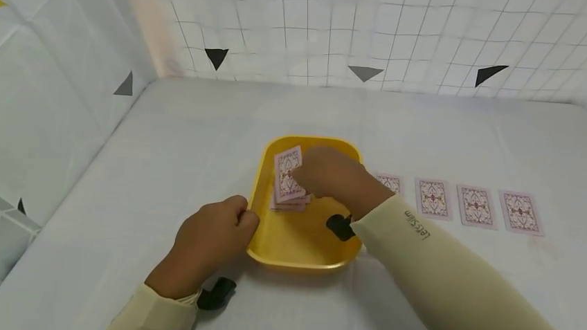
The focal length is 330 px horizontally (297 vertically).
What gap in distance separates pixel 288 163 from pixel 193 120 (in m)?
0.289

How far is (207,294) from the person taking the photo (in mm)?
430

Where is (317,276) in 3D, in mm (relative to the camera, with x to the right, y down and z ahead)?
(35, 173, 473)

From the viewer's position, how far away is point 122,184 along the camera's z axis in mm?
580

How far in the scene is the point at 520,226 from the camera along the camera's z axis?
51.2 centimetres

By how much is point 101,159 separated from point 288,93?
396 mm

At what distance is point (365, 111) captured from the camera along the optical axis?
0.699 metres

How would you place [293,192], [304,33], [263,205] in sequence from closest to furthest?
[293,192], [263,205], [304,33]

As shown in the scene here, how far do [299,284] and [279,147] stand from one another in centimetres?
23.1

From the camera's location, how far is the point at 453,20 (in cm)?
56.9

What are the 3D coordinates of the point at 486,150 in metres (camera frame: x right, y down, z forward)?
(0.382, -0.032, 0.622)

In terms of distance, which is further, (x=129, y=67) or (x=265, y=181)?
(x=129, y=67)

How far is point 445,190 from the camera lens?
0.559 meters

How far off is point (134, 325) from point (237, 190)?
10.27 inches

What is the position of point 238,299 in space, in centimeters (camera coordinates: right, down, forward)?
(-7.1, 19.6, 45.6)

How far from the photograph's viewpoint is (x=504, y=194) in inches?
21.71

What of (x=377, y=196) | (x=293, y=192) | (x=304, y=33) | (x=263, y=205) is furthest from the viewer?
(x=304, y=33)

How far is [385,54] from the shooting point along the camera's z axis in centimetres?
65.6

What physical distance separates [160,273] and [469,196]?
19.01 inches

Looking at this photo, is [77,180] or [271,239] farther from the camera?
[77,180]

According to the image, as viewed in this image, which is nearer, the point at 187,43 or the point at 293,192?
the point at 293,192

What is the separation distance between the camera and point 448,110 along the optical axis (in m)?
0.697

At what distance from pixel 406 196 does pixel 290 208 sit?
0.652 ft
